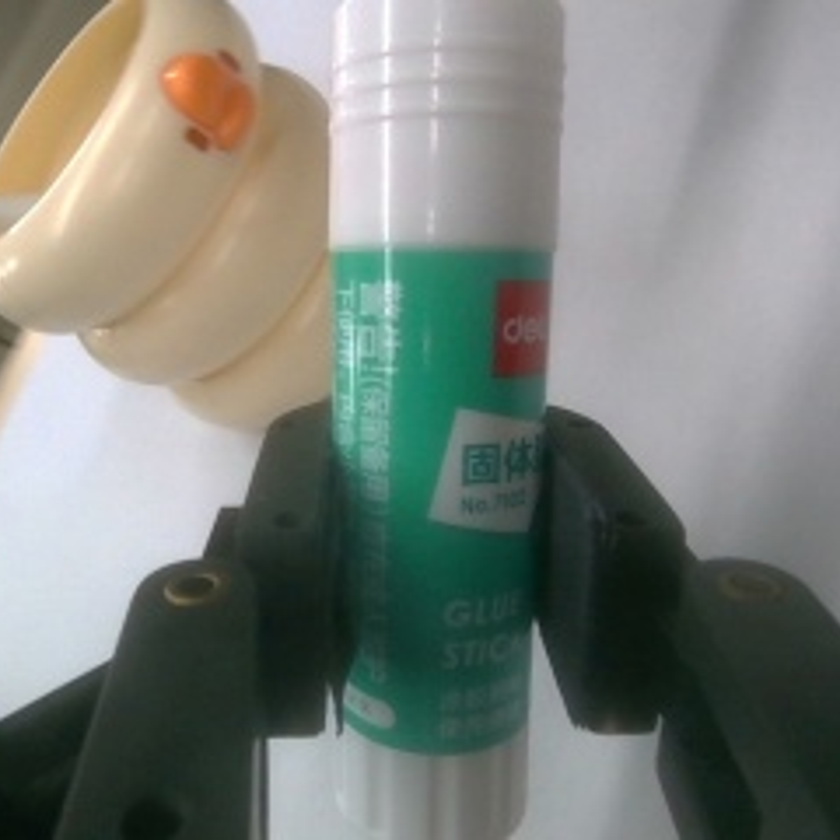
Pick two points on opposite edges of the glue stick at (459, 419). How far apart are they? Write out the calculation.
True size: about 2.4 cm
Opposite edges: (333, 416), (539, 421)
Size in the image = sqrt((539 - 333)^2 + (421 - 416)^2) = 206 px
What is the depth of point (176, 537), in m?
0.26
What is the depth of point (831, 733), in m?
0.05
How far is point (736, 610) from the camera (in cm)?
6.7
